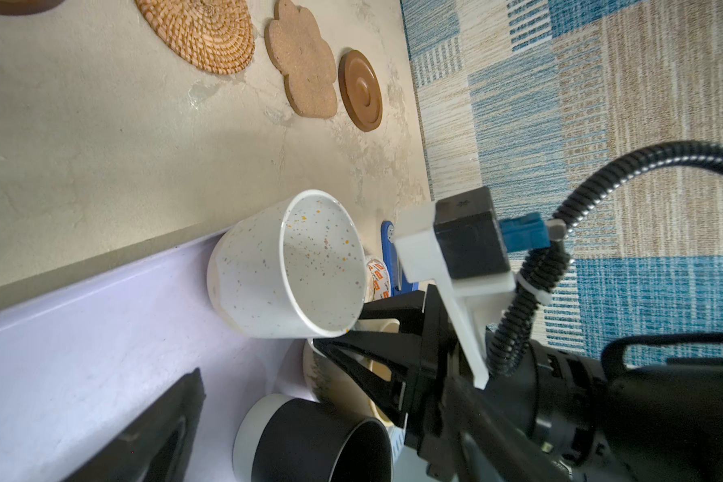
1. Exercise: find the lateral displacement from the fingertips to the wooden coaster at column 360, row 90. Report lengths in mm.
Right: 64 millimeters.
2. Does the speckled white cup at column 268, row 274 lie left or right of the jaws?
Left.
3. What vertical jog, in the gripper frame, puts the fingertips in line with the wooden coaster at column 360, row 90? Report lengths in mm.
Up: 87 millimeters.
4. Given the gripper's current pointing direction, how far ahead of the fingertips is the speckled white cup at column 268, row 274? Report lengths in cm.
Around 6.8 centimeters.
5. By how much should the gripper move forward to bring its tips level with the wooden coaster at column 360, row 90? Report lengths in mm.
Around 402 millimeters.
